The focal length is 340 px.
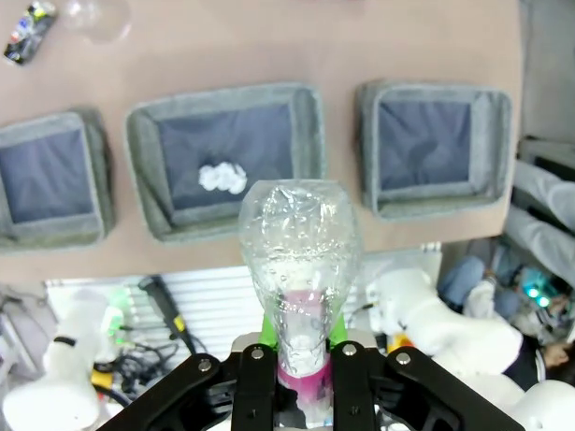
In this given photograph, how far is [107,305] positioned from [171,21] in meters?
0.667

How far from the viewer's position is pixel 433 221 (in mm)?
660

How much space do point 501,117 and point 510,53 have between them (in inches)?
6.63

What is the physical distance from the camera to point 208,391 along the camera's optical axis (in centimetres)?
9.4

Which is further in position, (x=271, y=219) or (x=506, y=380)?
(x=506, y=380)

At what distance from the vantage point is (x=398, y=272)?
0.814 m

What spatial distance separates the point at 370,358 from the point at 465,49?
2.128ft

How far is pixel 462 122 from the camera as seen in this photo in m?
0.584

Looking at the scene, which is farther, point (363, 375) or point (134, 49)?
point (134, 49)

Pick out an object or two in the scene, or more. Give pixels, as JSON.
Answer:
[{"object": "clear pink-labelled bottle", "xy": [302, 242]}]

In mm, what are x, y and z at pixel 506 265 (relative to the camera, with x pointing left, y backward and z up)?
(-1430, -1908, -312)

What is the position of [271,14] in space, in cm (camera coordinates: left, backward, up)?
(2.5, -48.3, 32.1)

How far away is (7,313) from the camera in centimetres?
152.9

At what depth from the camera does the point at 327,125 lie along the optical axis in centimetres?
56.3

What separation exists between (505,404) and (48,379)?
80.3cm

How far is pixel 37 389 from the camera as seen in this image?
44.5 cm

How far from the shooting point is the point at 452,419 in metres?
0.073

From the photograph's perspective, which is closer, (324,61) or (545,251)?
(324,61)
